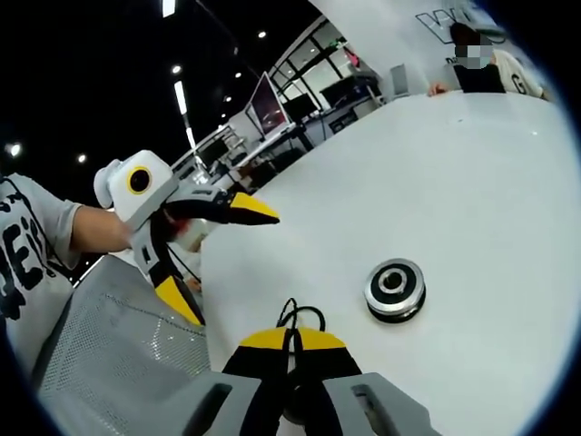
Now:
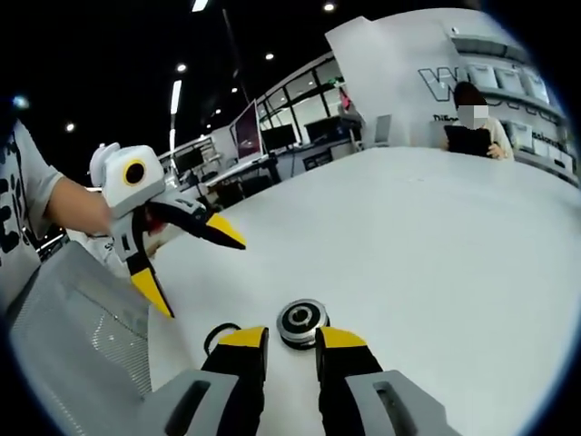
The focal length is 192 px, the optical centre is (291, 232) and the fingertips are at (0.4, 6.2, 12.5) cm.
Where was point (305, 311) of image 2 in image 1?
[398, 274]
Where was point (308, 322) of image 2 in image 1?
[403, 289]
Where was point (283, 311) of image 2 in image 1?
[370, 277]
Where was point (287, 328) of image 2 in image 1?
[378, 298]
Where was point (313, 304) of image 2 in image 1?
[405, 265]
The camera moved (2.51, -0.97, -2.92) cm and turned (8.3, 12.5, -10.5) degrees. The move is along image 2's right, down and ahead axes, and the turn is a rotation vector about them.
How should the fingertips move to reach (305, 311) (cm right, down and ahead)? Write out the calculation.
Same point in image 1: (398, 274)
Lens distortion: too large to triangulate
Depth ≈ 14.7 cm
Right of the camera ≈ 1.1 cm
Down from the camera ≈ 6.4 cm
Offset = (right, down, depth) - fingertips = (1.1, 6.4, 14.7) - (0.4, 6.2, 12.5) = (0.7, 0.2, 2.2) cm
Between the fingers? no
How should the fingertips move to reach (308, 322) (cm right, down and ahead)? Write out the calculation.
Same point in image 1: (403, 289)
Lens distortion: too large to triangulate
Depth ≈ 13.6 cm
Right of the camera ≈ 1.2 cm
Down from the camera ≈ 7.0 cm
Offset = (right, down, depth) - fingertips = (1.2, 7.0, 13.6) - (0.4, 6.2, 12.5) = (0.8, 0.8, 1.1) cm
Between the fingers? maybe
